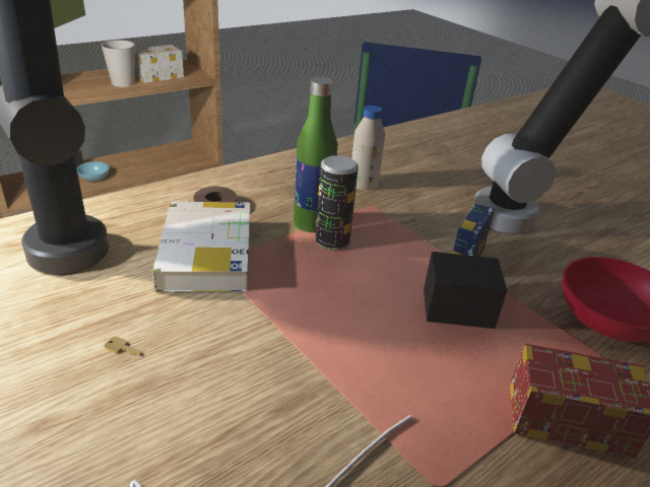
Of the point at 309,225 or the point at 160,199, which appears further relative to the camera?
the point at 160,199

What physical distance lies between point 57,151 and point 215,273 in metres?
0.239

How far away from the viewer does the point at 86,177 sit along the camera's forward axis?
164.4cm

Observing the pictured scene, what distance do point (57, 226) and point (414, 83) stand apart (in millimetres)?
1600

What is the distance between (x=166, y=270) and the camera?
0.735m

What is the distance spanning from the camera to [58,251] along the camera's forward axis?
2.472 ft

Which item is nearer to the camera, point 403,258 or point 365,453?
point 365,453

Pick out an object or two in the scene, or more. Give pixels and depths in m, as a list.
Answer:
- bottle (313, 153): 0.817 m
- can (336, 202): 0.806 m
- bowl (609, 296): 0.801 m
- box (473, 231): 0.784 m

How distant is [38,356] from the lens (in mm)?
647

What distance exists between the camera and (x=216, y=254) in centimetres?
77.1

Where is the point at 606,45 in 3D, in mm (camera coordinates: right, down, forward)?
(396, -279, 807)

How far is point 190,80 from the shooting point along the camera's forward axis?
5.439ft

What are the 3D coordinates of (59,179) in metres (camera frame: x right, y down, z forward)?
(-0.331, -0.080, 0.717)

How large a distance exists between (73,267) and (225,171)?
35.6 cm

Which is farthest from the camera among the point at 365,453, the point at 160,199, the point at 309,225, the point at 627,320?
the point at 160,199

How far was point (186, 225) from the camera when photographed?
0.823 meters

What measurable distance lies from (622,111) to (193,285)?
1231 mm

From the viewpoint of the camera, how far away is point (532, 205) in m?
0.946
